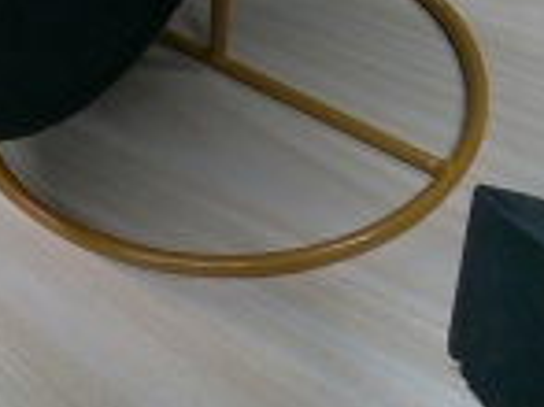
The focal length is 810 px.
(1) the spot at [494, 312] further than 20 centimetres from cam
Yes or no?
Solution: no
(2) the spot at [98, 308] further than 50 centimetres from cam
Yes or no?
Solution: no
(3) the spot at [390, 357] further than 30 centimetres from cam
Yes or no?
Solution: no
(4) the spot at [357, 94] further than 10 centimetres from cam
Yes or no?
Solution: yes
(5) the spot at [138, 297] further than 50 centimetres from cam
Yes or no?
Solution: no
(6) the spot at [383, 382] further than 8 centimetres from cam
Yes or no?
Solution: yes
